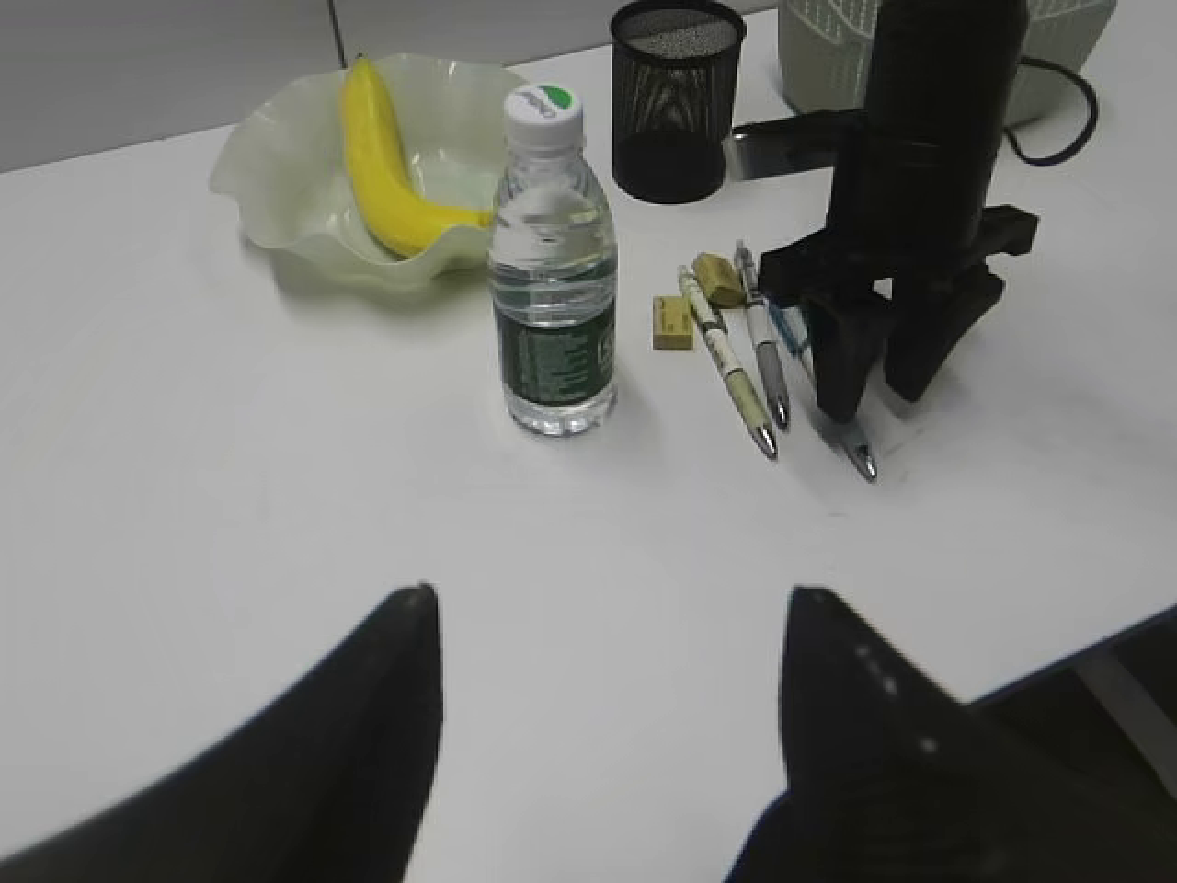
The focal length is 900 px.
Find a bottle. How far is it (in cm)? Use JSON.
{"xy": [554, 247], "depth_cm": 37.0}
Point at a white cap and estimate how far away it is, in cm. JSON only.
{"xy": [541, 111], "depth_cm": 34.3}
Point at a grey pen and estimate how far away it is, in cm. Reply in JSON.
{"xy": [778, 376], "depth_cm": 47.1}
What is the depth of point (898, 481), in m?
0.434
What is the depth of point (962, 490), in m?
0.431
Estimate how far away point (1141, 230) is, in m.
0.561
